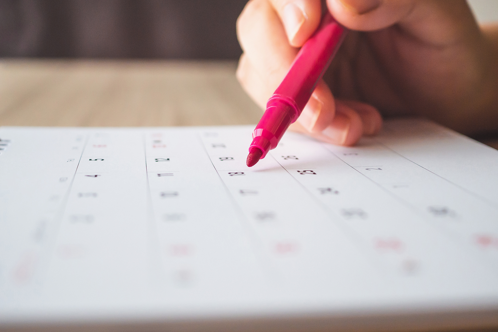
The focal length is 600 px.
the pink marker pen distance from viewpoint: 22 centimeters
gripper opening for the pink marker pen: 1 centimeter
